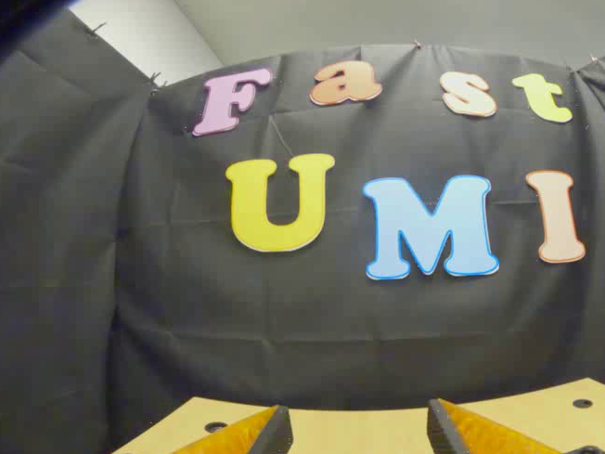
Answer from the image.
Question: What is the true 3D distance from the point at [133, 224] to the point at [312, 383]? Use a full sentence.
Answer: Measured in 3D, the distance from the point at [133, 224] to the point at [312, 383] is 84 cm.

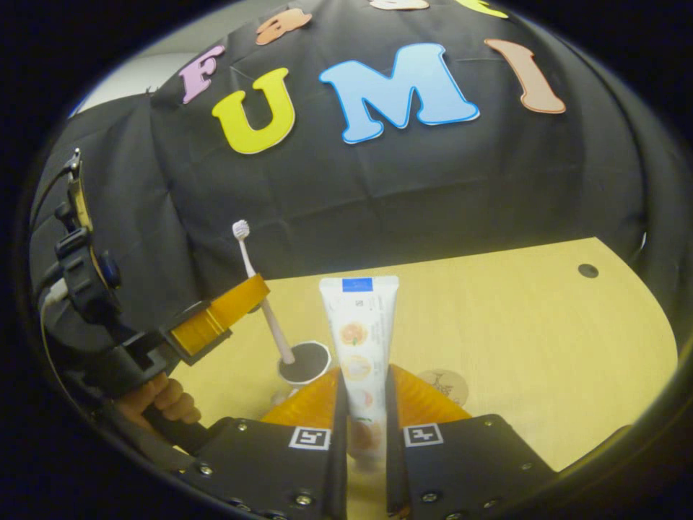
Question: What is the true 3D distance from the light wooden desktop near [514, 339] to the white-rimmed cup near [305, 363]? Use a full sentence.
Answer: Measured in 3D, the distance from the light wooden desktop near [514, 339] to the white-rimmed cup near [305, 363] is 30 cm.

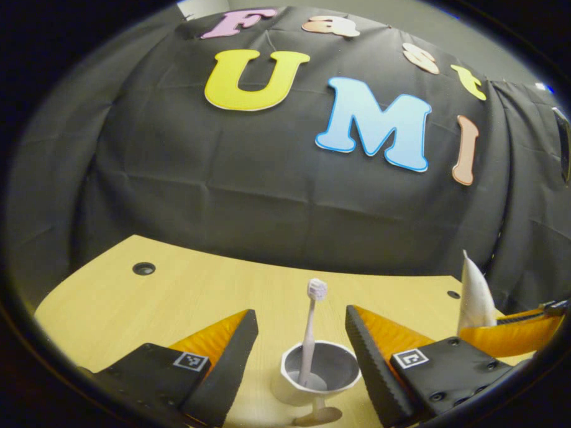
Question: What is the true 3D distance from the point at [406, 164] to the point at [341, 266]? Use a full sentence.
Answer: Measured in 3D, the distance from the point at [406, 164] to the point at [341, 266] is 45 cm.

